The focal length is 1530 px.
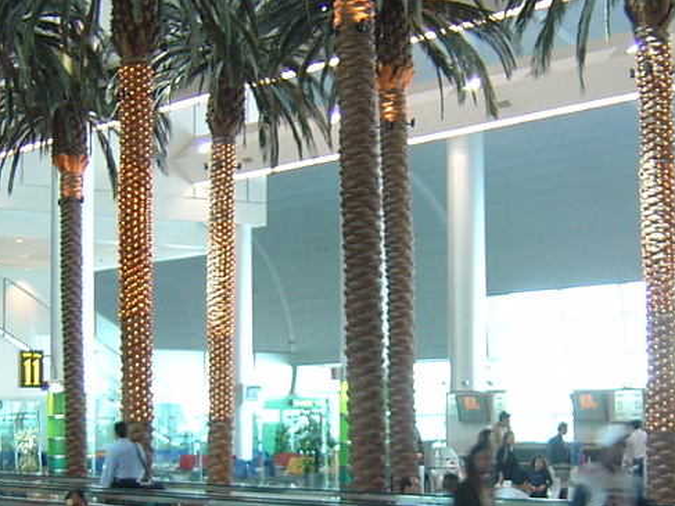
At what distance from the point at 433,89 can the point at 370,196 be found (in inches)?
637

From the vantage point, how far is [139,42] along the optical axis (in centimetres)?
2255

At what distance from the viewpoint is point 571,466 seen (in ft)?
89.5

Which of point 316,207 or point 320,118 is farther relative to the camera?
point 316,207

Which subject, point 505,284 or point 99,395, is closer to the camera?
point 99,395

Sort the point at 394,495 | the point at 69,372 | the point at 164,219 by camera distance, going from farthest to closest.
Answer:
the point at 164,219 → the point at 69,372 → the point at 394,495

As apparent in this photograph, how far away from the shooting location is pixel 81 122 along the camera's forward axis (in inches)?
1068

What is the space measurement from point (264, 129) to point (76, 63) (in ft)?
24.7

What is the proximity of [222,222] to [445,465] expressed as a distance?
7703mm

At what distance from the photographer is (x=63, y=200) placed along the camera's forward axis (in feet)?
90.4

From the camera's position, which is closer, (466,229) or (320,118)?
(320,118)

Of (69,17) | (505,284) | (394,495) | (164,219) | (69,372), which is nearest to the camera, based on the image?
(394,495)

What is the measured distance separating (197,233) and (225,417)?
19015mm

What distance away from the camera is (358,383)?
18.3 m

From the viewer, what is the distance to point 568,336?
2032 inches

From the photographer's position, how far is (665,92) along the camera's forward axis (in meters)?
19.5

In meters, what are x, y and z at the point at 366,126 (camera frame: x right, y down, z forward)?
(0.35, -1.51, 18.51)

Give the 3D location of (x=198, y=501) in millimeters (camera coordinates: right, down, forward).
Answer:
(-1520, 2723, 16754)

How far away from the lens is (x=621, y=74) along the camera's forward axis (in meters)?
29.5

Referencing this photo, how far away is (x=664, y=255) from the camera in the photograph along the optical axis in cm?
1909

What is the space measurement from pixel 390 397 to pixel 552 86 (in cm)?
1281

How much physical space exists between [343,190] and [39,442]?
21966 mm

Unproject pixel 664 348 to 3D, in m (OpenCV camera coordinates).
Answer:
(4.08, 1.19, 19.00)
